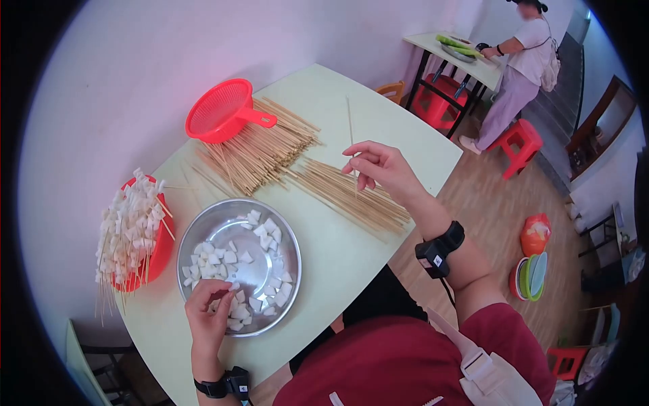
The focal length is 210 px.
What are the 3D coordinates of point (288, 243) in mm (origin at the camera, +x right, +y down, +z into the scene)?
(-80, 76, 347)

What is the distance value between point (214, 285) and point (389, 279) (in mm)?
547

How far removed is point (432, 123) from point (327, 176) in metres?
1.22

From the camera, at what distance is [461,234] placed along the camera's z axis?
0.29 m

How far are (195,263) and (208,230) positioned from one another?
0.07 meters

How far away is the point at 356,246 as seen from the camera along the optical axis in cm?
36.8

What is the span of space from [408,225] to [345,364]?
0.28 metres

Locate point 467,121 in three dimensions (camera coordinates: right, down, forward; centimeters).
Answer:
(133.6, -78.9, 169.5)

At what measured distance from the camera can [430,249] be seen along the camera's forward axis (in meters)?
0.27

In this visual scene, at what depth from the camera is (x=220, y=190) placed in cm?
40.0

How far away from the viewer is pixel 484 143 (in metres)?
1.41

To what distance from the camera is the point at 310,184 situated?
0.42m

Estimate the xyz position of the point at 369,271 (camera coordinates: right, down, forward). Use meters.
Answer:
(0.060, 0.127, 0.349)

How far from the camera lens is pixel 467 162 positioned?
1.48 meters

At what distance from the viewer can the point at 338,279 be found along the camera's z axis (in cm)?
34.1

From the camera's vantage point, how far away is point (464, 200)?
1286 millimetres
